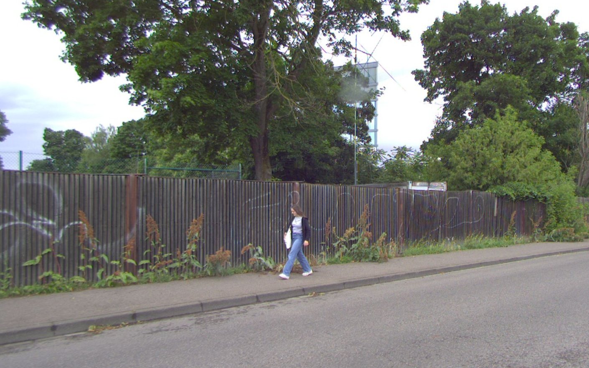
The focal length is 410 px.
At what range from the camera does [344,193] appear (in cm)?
1165

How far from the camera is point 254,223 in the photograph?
10.0m

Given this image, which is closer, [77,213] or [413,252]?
[77,213]

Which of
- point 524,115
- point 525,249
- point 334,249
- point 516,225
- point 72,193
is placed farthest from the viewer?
point 524,115

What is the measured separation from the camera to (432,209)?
13.7 metres

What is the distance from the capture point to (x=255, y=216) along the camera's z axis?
10.0 metres

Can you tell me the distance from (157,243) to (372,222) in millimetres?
6340

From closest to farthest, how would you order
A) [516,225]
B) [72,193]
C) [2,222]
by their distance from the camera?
[2,222] → [72,193] → [516,225]

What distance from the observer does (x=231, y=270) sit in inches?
361

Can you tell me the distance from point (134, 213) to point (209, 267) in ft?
6.06

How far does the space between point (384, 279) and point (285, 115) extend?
12.4 metres

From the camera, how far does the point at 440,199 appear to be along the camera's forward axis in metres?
14.1

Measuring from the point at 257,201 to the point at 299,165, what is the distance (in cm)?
2617

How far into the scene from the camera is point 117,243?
8267 millimetres

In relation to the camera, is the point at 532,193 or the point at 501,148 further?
the point at 501,148

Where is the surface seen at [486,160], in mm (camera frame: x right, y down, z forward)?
(9609, -1126, 20102)

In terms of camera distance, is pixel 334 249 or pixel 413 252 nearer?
pixel 334 249

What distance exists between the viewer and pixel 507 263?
10608 millimetres

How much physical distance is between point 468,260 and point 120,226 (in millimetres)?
8548

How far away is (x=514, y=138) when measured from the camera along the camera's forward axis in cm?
2087

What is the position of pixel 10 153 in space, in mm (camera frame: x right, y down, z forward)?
(-7648, -763, 11587)

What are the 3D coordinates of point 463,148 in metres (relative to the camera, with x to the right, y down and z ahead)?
(9.49, -1.90, 22.70)

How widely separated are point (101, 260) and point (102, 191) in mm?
1268
